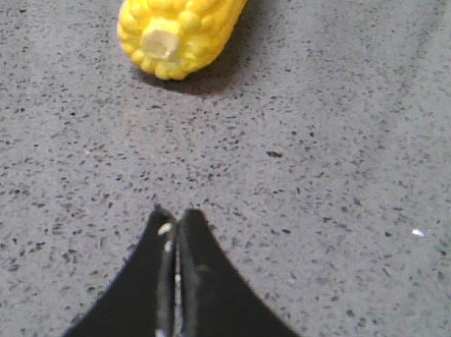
**Question:** Please estimate the fingertips' distance from the corn at (178, 17).
**Answer:** 112 millimeters

